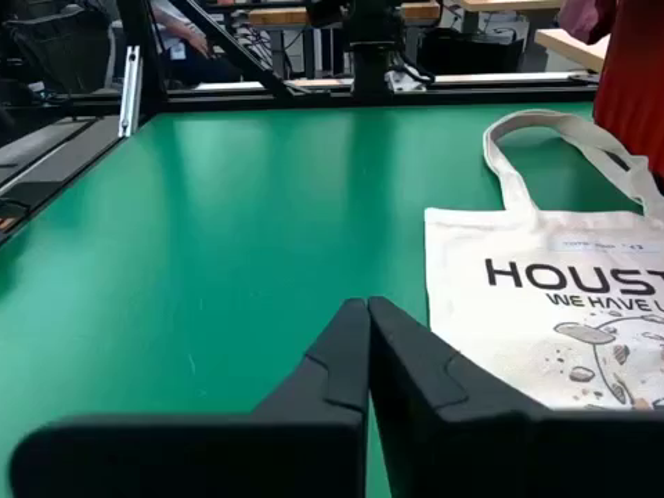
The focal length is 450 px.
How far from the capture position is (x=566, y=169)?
0.506 m

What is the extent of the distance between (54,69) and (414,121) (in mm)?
614

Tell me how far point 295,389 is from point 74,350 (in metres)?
0.296

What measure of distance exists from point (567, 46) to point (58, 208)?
0.975m

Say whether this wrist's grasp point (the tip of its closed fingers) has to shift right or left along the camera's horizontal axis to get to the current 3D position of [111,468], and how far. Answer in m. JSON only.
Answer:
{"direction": "left", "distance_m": 0.024}

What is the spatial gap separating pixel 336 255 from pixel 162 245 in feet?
0.537

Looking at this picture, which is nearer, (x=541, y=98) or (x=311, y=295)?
(x=311, y=295)

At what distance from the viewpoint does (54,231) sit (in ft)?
1.444

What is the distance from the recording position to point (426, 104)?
28.45 inches

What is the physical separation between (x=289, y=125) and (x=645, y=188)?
0.456 meters

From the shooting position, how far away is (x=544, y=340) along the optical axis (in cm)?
28.3

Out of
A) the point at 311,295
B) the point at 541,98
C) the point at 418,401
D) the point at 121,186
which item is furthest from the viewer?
the point at 541,98

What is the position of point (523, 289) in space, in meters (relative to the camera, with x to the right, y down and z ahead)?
(0.139, 0.030, 0.330)

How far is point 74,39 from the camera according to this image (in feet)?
2.508

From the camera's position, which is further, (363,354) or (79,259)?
(79,259)

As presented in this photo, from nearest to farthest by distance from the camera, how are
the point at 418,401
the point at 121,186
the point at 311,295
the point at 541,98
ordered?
the point at 418,401 < the point at 311,295 < the point at 121,186 < the point at 541,98

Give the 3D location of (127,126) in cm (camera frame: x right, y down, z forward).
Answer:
(-31.1, -18.6, 66.8)

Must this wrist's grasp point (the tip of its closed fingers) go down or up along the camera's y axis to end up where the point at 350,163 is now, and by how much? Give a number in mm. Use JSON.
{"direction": "up", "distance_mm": 123}

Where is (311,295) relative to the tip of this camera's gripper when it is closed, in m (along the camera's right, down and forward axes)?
(-0.022, 0.016, 0.232)

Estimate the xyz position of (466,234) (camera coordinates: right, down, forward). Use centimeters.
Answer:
(11.8, -1.3, 39.9)

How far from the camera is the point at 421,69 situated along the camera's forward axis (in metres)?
0.746

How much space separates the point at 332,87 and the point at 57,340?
1.980 feet

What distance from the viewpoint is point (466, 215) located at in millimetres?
424

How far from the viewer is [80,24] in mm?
760

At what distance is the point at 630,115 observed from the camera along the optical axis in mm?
486

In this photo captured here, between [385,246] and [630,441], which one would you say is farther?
[385,246]

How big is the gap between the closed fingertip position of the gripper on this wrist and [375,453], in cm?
15.0
